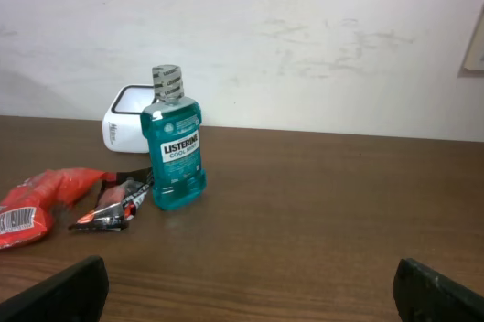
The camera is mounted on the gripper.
forward fingertip travel left to the red snack packet at <18, 222> (centimetres): 16.8
the red snack packet at <18, 222> sideways correction (centimetres; use signs: + is right): -23.0
